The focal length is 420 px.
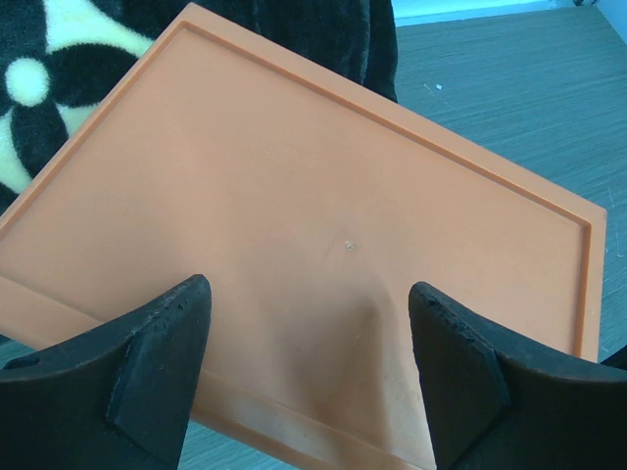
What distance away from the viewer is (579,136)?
1.849 ft

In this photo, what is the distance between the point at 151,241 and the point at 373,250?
0.087m

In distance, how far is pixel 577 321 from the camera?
18.7 centimetres

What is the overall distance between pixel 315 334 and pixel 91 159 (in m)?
0.108

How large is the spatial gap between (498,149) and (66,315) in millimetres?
506

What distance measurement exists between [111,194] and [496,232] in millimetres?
164

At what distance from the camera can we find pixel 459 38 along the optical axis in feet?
1.909

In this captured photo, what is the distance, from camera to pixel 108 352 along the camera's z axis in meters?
0.080

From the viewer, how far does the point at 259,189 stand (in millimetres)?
174

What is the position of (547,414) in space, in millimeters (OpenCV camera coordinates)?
(34, 26, 61)

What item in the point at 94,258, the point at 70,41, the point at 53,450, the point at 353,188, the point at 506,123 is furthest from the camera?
the point at 506,123

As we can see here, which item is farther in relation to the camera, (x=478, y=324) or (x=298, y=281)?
(x=298, y=281)

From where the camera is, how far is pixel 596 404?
0.051 metres

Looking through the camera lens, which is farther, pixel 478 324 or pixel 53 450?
pixel 478 324

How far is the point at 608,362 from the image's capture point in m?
0.297

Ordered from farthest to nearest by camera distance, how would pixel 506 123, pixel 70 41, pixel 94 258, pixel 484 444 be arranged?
pixel 506 123
pixel 70 41
pixel 94 258
pixel 484 444

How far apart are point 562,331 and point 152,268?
0.173m

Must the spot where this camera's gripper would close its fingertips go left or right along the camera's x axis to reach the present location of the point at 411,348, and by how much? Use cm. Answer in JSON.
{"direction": "right", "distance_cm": 4.1}

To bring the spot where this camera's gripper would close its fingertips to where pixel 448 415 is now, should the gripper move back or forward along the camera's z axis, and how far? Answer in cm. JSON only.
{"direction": "back", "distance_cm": 4.4}

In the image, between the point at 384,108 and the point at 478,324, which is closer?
the point at 478,324

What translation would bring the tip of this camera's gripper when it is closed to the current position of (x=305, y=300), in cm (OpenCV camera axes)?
(-0.1, 0.6, 1.1)

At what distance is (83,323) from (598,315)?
0.692 feet

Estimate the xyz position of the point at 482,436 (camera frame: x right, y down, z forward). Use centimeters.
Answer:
(3.4, 4.1, 8.4)

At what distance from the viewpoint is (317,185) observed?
0.596 ft

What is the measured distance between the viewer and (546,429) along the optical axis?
62 mm

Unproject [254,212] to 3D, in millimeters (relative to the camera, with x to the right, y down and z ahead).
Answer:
(-24, -9, 170)

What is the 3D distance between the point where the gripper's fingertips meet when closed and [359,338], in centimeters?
3.0
